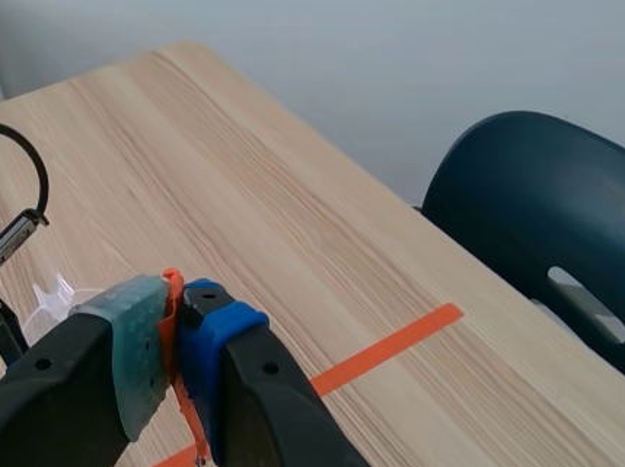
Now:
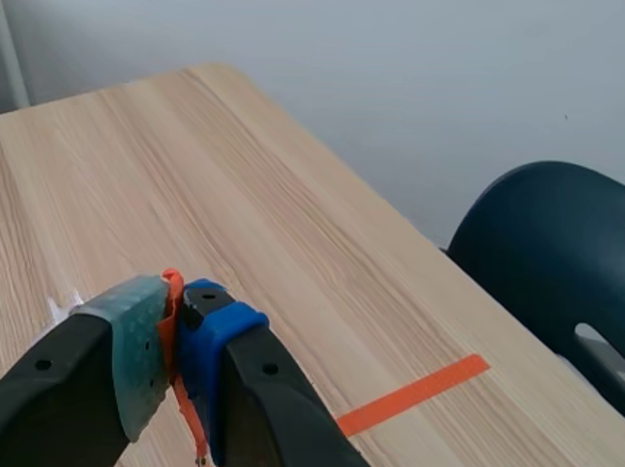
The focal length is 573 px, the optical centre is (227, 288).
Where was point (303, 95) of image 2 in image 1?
[274, 67]
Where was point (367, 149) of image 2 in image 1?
[342, 116]
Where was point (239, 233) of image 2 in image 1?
[216, 207]
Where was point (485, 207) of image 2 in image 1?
[454, 162]
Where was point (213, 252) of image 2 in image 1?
[191, 228]
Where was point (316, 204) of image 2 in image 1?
[290, 173]
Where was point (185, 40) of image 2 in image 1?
[153, 22]
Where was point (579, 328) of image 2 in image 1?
[552, 271]
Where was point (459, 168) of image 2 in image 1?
[434, 127]
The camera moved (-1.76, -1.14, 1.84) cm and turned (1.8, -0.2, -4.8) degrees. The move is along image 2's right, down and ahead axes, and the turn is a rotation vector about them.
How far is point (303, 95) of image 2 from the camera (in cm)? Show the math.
Same point in image 1: (274, 67)
Lens distortion: small
Corrected for the turn = (274, 67) rotated by (-1.8, 0.2, 4.8) degrees = (293, 92)
Disparity in x = 293 - 303 = -10 px
Pixels from centre = 293 - 227 = 66 px
Depth = (focal length × move right - pixels from centre × move ahead) / disparity = (573 × (-1.76) - 66 × 1.84) / (-10) = (-1008.48 - 121.44) / (-10) = -1129.92 / (-10) = 113.0 cm
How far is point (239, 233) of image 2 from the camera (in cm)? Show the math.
Same point in image 1: (216, 207)
Lens distortion: small
Corrected for the turn = (216, 207) rotated by (-1.8, 0.2, 4.8) degrees = (224, 225)
Disparity in x = 224 - 239 = -15 px
Pixels from centre = 224 - 227 = -3 px
Depth = (focal length × move right - pixels from centre × move ahead) / disparity = (573 × (-1.76) - (-3) × 1.84) / (-15) = (-1008.48 - (-5.52)) / (-15) = -1002.96 / (-15) = 66.9 cm
